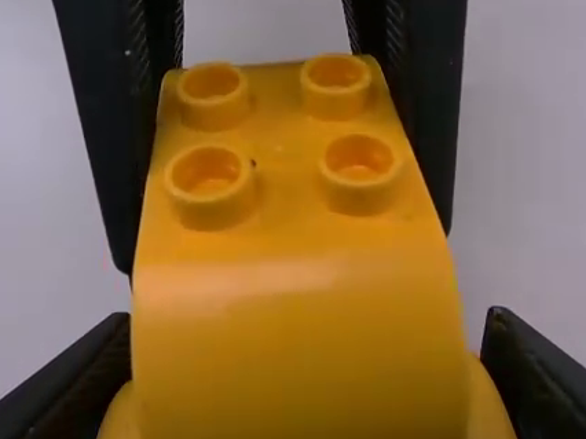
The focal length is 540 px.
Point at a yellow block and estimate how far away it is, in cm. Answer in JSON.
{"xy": [299, 324], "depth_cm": 5.7}
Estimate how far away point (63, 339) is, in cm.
11.5
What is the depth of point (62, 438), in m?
0.067
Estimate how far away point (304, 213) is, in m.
0.064
